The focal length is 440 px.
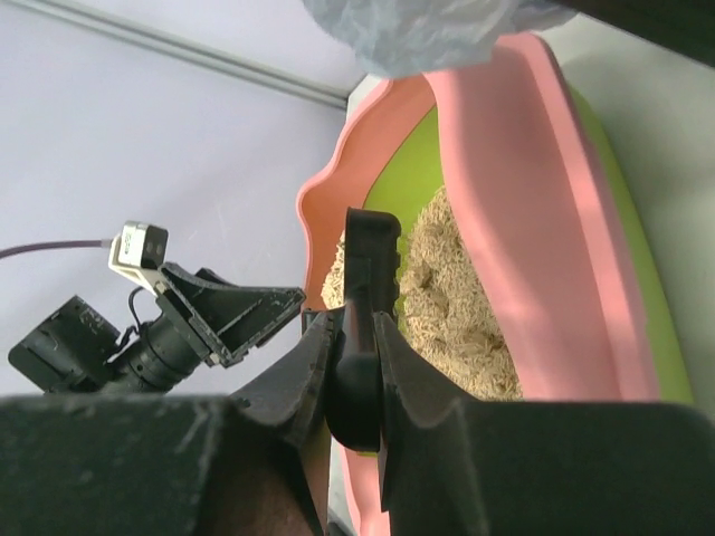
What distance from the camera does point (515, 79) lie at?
0.825ft

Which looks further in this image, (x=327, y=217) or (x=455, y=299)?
(x=327, y=217)

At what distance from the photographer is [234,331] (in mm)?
367

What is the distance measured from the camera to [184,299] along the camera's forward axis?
35.8 cm

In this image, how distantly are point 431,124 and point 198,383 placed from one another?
23.72 inches

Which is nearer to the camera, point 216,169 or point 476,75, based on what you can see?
point 476,75

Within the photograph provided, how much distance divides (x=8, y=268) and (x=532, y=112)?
0.759 m

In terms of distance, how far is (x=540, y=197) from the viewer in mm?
213

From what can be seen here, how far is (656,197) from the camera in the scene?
262mm

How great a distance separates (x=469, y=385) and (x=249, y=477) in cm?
32.5

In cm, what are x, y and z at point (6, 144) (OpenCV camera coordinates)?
(-54.4, -19.5, 66.3)

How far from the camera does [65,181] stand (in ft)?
2.273

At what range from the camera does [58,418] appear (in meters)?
0.033

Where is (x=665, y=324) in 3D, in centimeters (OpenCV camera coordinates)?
(15.8, 2.8, 22.2)

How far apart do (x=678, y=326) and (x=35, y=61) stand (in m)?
0.904

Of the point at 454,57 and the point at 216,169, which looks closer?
the point at 454,57

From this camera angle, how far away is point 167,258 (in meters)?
0.747

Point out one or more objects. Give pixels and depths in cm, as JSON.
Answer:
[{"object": "handle", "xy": [369, 257], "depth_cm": 20.1}]
